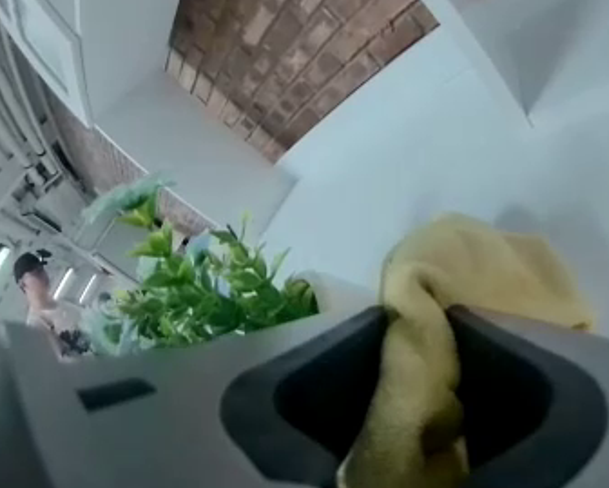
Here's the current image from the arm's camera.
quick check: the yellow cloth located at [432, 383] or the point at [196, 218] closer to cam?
the yellow cloth located at [432, 383]

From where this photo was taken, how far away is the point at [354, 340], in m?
0.090 m

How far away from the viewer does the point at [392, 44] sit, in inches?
16.2 in

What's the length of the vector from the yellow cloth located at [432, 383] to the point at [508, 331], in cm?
3.6 cm

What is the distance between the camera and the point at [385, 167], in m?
0.369 m

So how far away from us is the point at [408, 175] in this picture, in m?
0.304 m

